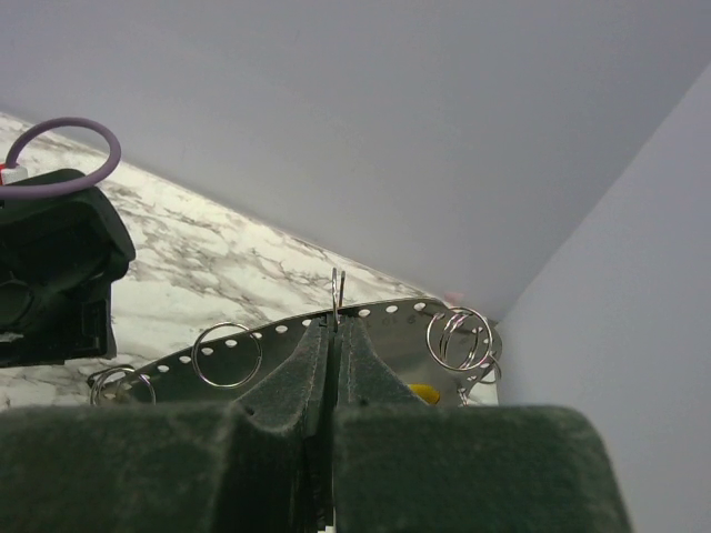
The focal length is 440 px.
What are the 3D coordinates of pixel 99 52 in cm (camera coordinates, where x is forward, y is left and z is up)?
(69.4, 41.9, 35.0)

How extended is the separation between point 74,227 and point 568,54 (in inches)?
24.96

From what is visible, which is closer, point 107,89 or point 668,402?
point 668,402

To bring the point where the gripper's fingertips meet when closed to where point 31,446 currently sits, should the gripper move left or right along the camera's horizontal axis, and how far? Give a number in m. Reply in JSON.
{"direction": "left", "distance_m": 0.018}

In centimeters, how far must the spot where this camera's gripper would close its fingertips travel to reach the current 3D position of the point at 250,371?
4.0

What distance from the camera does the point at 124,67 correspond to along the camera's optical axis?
27.64 inches

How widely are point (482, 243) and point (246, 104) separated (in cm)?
47.1

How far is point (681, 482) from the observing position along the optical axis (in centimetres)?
39.7

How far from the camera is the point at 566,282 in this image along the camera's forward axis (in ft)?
2.32

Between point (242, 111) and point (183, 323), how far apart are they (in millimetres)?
362

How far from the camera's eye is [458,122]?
0.67 m

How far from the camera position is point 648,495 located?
42.1 centimetres

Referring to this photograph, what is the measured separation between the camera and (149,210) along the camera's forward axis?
717mm

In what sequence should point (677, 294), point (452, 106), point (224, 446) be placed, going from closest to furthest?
1. point (224, 446)
2. point (677, 294)
3. point (452, 106)

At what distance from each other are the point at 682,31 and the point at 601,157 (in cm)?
17.9

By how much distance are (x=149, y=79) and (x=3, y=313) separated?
1.833 feet

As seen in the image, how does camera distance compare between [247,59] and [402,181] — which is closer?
[247,59]

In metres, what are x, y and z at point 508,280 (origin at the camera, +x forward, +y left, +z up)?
(0.821, -0.282, -0.020)

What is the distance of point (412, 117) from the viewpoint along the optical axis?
0.68 m

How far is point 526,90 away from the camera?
63.2cm

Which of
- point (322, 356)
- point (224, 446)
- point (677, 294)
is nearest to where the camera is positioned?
point (224, 446)

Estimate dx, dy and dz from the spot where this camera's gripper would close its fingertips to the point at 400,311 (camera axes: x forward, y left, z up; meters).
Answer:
(0.008, -0.021, 0.004)

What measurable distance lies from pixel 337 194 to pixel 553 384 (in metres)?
0.46

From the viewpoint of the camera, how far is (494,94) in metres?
0.64

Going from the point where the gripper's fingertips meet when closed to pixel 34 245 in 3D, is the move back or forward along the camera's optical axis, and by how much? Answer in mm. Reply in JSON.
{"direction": "forward", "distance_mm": 116}

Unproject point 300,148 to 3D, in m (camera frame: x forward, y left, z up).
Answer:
(0.736, 0.099, 0.205)

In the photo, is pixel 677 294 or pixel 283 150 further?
pixel 283 150
